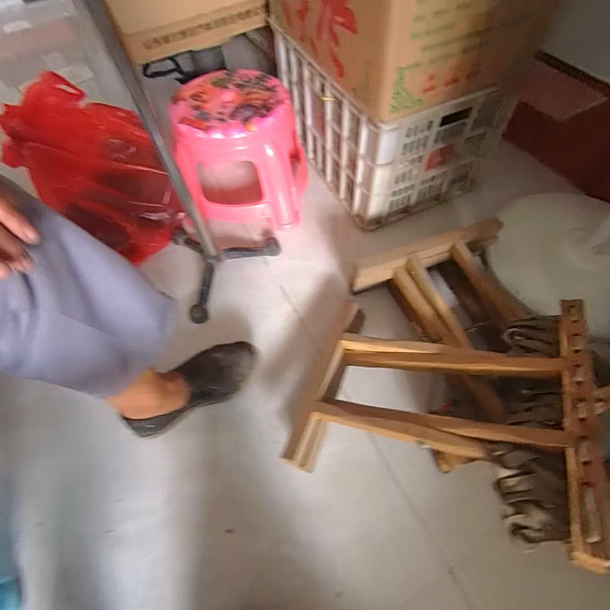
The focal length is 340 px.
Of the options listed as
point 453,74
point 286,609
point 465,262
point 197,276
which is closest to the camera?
point 286,609

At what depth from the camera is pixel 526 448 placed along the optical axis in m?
0.397

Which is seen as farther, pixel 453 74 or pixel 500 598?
pixel 453 74

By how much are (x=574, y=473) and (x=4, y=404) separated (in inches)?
36.44

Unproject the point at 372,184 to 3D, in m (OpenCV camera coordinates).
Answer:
(0.144, -0.258, 0.719)

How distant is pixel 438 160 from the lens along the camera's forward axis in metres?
0.741

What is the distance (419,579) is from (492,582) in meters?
0.103

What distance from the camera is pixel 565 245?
758 mm

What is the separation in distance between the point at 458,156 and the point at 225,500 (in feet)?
2.813

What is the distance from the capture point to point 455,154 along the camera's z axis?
77.6 centimetres

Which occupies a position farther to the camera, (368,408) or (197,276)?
(197,276)

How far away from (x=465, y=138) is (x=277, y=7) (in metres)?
0.526

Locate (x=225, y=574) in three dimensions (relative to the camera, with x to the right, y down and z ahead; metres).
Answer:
(-0.117, 0.396, 0.494)

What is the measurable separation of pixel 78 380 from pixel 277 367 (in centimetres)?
33.1

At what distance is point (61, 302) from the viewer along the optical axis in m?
0.340

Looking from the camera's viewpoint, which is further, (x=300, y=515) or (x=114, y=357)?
(x=300, y=515)

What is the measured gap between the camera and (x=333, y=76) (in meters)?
0.663

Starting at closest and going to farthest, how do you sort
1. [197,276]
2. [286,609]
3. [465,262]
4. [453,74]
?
[286,609], [453,74], [465,262], [197,276]

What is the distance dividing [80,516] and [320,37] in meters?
0.957

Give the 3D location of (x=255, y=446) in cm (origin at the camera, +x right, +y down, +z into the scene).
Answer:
(-8.6, 24.8, 59.0)

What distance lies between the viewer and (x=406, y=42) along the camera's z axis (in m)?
0.491

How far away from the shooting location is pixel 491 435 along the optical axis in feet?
1.377

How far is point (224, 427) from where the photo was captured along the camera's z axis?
607mm
